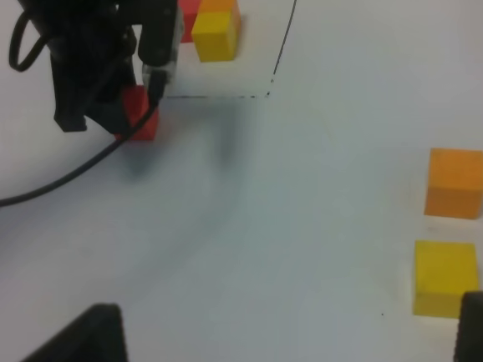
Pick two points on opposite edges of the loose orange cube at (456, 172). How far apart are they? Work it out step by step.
True size ~ 5.5 cm
Edges: (453, 217), (459, 149)
Apparent size = sqrt((459 - 453)**2 + (217 - 149)**2) = 68 px
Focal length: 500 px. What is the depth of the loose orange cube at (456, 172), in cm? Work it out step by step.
Distance from the camera = focal length * true size / apparent size = 500 * 5.5 / 68 = 40.4 cm
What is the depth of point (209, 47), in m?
0.576
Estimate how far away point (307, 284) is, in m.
0.397
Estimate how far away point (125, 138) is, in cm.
45.7
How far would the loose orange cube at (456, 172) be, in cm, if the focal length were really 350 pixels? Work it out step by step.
Distance from the camera = focal length * true size / apparent size = 350 * 5.5 / 68 = 28.3 cm
